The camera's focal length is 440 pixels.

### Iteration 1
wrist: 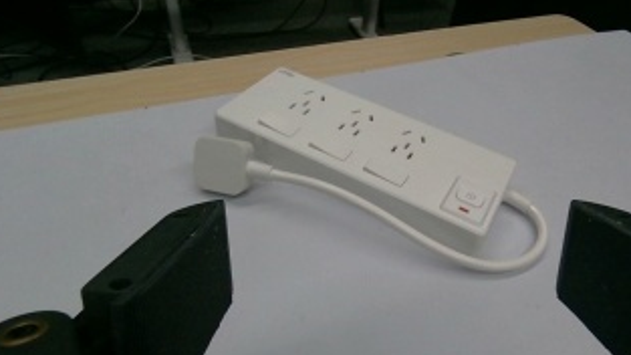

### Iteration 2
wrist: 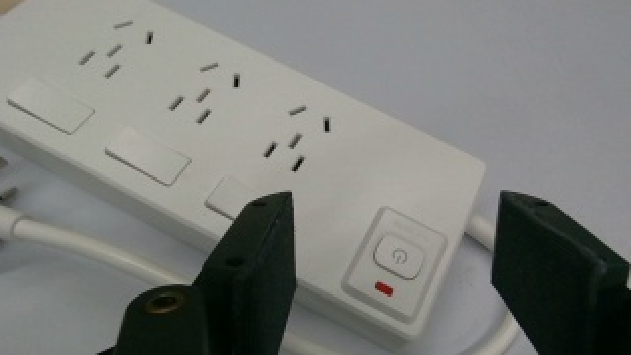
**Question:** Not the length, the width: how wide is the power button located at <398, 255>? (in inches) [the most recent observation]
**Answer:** 0.7 inches or so.

